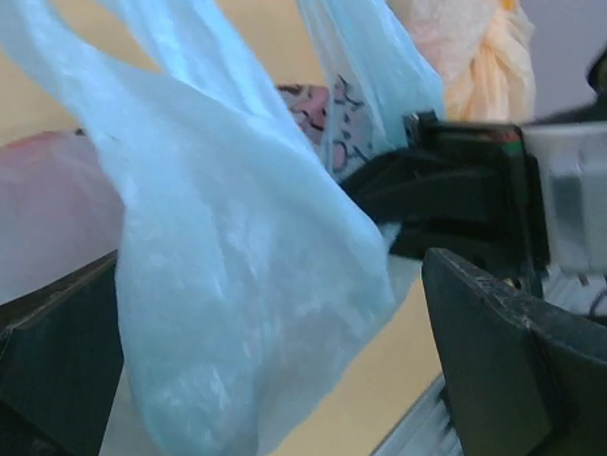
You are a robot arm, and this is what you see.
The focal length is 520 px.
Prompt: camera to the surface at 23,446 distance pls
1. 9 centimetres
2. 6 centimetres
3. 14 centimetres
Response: 1.

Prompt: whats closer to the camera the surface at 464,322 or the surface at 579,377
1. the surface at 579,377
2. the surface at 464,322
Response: 1.

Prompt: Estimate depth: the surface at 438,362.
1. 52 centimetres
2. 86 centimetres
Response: 1.

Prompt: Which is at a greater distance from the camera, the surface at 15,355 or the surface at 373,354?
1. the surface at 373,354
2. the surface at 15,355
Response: 1.

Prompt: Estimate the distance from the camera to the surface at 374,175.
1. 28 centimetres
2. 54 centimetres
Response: 1.

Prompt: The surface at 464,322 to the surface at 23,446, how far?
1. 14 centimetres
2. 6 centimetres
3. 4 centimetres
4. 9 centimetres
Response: 4.

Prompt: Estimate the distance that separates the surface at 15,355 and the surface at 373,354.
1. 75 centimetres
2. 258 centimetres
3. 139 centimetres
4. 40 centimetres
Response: 4.

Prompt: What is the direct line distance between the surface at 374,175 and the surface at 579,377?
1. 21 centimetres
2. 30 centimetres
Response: 1.

